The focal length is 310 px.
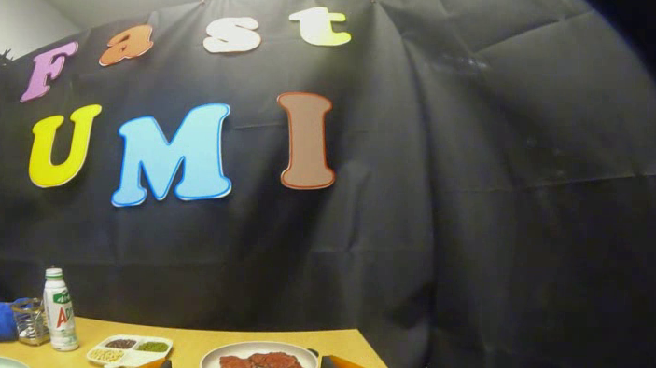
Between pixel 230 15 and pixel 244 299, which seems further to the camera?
pixel 230 15

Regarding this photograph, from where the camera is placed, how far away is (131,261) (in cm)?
54.2

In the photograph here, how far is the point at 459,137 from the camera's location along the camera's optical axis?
0.627 m

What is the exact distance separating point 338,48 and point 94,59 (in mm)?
733

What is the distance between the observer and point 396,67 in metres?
0.636

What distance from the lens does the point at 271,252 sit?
1.893ft

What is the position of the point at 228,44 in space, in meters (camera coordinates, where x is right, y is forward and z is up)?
(-0.216, 0.666, 0.416)

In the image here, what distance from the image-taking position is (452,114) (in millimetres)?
625

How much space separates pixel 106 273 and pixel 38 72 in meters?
0.955

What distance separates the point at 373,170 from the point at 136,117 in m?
0.572

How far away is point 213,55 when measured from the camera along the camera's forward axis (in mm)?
672

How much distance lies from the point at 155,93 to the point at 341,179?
51.5cm

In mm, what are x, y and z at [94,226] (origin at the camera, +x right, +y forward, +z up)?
(-533, 551, -91)

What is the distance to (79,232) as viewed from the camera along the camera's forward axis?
0.544 metres

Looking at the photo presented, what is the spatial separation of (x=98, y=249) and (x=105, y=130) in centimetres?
35.0

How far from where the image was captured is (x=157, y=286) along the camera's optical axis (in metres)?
0.534

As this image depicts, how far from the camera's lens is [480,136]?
0.623 metres

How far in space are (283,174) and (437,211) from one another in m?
0.335

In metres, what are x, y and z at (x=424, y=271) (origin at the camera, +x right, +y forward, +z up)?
(0.207, 0.591, -0.195)
